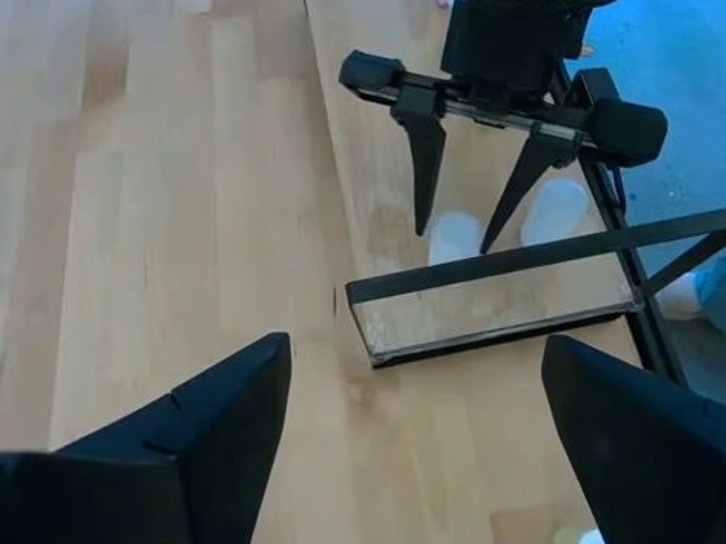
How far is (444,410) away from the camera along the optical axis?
383 mm

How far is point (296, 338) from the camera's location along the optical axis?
0.41 meters

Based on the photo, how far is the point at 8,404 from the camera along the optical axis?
0.41 meters

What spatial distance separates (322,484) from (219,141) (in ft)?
1.10

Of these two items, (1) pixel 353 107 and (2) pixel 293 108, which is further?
(2) pixel 293 108

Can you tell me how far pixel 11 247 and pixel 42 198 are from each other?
55mm

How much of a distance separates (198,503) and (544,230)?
320mm

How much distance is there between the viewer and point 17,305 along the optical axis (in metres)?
0.44

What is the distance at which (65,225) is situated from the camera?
0.47 m

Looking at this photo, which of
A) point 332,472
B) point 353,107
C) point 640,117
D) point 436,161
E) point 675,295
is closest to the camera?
point 640,117

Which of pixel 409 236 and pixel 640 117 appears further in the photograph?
pixel 409 236

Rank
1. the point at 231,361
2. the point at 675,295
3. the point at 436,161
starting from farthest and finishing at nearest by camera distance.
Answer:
1. the point at 675,295
2. the point at 436,161
3. the point at 231,361

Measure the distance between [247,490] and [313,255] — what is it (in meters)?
0.36

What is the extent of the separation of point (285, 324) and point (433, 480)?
0.554 ft

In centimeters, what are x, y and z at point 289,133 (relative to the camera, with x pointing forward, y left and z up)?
(49.4, 7.3, 13.7)

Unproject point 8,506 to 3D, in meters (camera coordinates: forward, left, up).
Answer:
(0.036, 0.026, -0.017)

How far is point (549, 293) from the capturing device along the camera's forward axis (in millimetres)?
366

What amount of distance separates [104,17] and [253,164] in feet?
0.93

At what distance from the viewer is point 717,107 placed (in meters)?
1.46

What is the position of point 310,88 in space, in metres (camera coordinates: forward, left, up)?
(0.514, 0.054, 0.188)

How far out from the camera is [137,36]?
0.56 m

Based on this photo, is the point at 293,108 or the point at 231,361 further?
the point at 293,108

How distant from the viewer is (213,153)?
491mm
